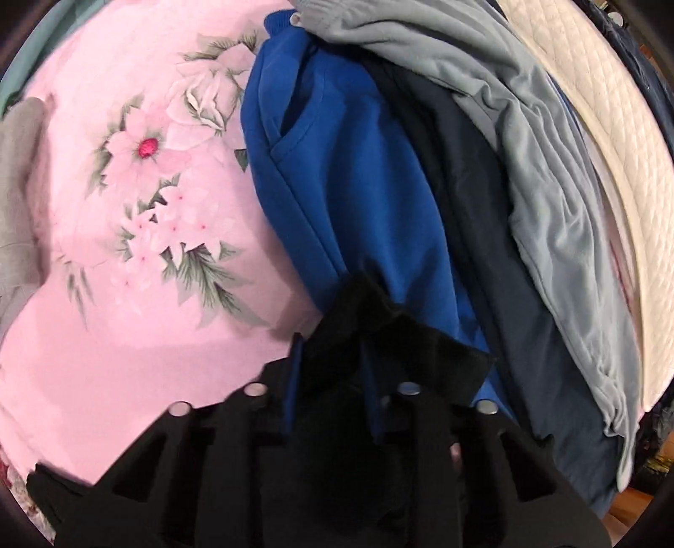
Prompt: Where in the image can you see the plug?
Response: plug not found

